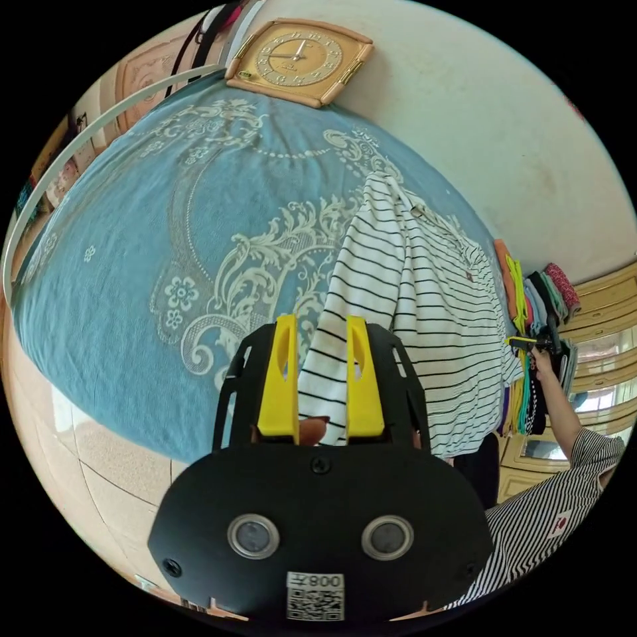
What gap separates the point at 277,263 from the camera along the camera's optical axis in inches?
9.29

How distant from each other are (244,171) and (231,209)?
0.095 metres

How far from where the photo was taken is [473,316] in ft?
1.419

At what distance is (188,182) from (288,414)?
352 mm

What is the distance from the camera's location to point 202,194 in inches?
7.99

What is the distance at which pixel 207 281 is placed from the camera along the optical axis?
7.71 inches

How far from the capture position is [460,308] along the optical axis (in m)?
0.407

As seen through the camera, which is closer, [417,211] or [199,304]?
[199,304]

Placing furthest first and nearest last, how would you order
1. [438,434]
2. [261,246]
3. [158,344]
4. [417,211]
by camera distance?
[417,211], [438,434], [261,246], [158,344]

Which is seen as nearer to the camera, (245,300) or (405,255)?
(245,300)

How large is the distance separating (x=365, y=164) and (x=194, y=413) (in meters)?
0.607

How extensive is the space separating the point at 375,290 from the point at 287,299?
137 millimetres

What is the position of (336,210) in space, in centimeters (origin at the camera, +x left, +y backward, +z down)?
(-2.6, -29.4, -20.3)

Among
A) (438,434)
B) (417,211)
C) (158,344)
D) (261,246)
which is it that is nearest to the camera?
(158,344)

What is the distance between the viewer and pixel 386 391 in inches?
2.93

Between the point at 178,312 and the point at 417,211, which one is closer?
the point at 178,312

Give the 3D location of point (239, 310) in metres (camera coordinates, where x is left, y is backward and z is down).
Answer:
(0.098, -0.208, -0.016)

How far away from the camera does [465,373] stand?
1.213 ft

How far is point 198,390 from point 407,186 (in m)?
0.666

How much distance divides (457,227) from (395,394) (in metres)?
0.768

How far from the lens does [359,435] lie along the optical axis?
0.061m

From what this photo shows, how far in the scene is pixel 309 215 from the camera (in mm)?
270

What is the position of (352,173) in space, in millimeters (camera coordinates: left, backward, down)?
(-68, -335, -341)
